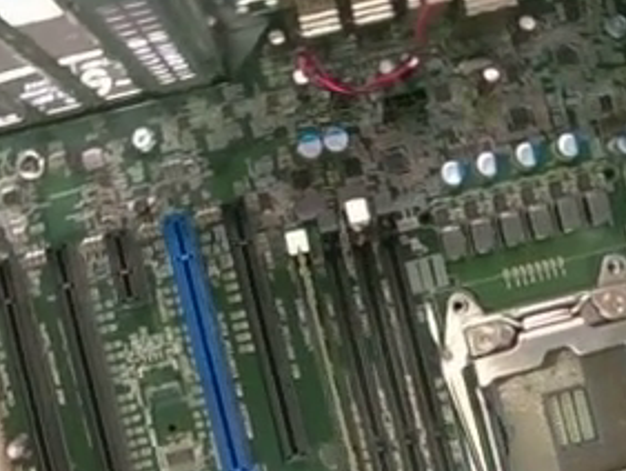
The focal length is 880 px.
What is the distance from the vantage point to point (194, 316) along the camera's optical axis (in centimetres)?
30.0

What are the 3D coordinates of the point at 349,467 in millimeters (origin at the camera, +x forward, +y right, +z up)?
(304, 13, -82)

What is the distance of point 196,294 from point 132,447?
0.060 m

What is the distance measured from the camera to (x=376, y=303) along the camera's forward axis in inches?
12.03

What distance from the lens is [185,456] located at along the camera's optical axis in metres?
0.307

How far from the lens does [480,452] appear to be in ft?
0.994

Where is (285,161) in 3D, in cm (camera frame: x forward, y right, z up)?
(31.4, -1.0, 2.6)

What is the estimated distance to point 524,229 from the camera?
307mm

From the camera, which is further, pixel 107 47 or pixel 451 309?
pixel 451 309

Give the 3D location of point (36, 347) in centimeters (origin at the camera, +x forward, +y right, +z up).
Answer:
(30.8, -9.6, -3.9)

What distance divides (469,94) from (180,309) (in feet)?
0.419

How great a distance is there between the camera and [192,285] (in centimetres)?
30.4

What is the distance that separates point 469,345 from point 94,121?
155 millimetres

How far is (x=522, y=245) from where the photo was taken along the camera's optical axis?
1.013ft

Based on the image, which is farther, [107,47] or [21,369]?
[21,369]

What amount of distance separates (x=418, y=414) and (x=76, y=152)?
0.501 ft

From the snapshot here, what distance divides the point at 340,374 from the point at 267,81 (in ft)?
0.352

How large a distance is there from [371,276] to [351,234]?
0.017m

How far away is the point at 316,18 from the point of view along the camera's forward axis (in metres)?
0.299

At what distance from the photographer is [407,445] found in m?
0.300
